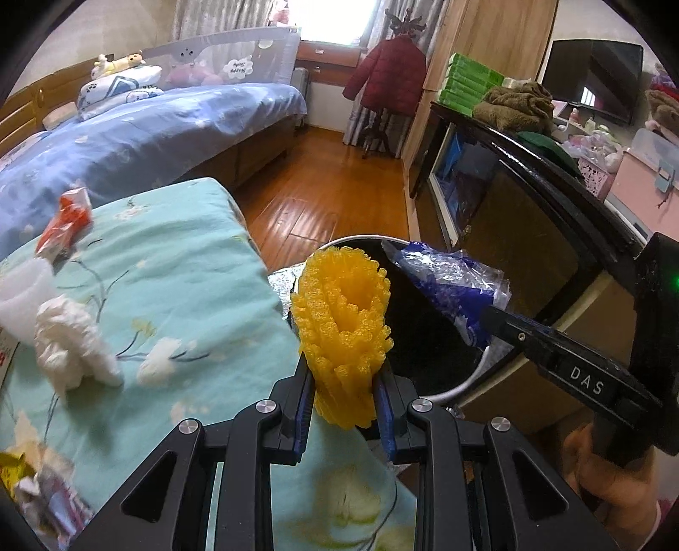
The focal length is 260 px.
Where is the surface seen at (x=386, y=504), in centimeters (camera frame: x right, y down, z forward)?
(2.4, 12.0, 10.9)

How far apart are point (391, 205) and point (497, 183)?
0.998 m

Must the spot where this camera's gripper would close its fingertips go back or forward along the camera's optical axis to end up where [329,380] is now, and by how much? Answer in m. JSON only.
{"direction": "back", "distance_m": 0.037}

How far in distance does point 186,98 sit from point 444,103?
121.6 centimetres

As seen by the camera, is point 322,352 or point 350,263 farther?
point 350,263

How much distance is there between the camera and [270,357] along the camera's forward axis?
15.9 centimetres

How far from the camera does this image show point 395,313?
0.291 m

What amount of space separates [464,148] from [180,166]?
89.4 centimetres

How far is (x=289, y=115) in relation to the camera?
124.7cm

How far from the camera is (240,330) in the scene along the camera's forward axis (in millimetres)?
163

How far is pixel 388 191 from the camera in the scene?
4.999ft

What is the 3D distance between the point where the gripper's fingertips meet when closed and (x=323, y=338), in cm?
4.3

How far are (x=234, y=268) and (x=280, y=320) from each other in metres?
0.064

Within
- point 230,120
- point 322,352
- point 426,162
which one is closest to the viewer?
point 322,352

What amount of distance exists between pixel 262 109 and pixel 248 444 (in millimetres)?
1264

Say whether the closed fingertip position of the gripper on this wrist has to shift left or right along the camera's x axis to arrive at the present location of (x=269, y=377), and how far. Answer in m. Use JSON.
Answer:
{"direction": "left", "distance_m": 0.046}

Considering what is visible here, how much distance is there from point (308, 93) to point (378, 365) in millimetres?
2626

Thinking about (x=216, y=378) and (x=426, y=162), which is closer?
(x=216, y=378)

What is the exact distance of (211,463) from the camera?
0.199 feet

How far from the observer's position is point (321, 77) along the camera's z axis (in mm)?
1784

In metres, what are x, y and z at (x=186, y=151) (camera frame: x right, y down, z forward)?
(-0.457, -0.408, 0.582)

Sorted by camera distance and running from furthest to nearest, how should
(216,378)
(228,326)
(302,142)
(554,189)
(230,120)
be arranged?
(302,142)
(230,120)
(554,189)
(228,326)
(216,378)

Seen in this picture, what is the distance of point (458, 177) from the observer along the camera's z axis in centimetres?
74.4

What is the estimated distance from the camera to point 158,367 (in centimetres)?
12.7

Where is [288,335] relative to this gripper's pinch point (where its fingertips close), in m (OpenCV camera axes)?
(-0.037, -0.004, 0.045)

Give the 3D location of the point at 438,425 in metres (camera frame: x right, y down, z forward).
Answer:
(0.028, 0.039, 0.066)

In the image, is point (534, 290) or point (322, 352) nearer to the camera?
point (322, 352)
